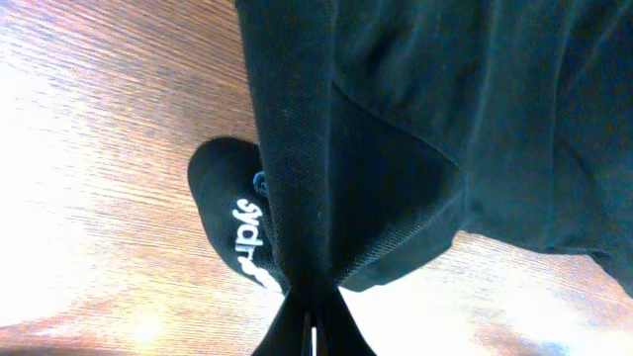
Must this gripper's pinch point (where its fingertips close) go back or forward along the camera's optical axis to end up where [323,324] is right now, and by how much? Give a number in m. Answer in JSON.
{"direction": "back", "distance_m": 0.029}

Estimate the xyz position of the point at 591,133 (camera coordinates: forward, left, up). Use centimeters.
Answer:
(21.1, -18.2, 3.0)

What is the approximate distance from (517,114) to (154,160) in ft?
0.671

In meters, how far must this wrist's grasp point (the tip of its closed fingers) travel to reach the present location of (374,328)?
0.190

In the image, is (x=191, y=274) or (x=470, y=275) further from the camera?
(x=470, y=275)

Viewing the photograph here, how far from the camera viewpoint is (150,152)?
15.1 cm

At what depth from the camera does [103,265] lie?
17.3 centimetres

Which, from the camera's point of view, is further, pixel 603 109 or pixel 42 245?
pixel 603 109

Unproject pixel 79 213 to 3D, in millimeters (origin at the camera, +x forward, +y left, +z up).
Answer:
(156, 117, -17)

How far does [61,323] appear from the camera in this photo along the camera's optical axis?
0.184 meters

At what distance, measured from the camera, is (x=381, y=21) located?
0.483 feet

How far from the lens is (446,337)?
29.0cm

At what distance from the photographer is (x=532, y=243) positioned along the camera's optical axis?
24.3 centimetres

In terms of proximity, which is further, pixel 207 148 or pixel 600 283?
pixel 600 283

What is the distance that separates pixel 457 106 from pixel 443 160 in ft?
0.104

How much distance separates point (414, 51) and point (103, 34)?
13.8 cm

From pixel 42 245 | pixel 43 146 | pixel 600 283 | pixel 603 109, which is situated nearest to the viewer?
pixel 43 146

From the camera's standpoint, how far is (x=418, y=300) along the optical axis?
0.832 ft

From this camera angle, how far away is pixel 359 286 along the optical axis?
0.226 meters

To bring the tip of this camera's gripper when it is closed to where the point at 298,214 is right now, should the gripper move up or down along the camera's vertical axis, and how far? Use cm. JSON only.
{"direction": "up", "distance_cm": 2.3}

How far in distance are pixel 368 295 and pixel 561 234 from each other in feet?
0.502

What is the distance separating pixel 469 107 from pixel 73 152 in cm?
20.0

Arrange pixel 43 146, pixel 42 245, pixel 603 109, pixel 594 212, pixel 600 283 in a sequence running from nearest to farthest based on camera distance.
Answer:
1. pixel 43 146
2. pixel 42 245
3. pixel 603 109
4. pixel 594 212
5. pixel 600 283

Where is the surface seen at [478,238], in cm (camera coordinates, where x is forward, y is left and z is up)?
(23.6, -11.9, -4.4)

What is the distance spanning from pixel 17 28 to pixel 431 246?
0.239 m

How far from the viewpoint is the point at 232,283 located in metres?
0.200

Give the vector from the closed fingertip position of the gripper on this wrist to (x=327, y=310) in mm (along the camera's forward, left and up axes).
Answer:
(-24, -3, 5)
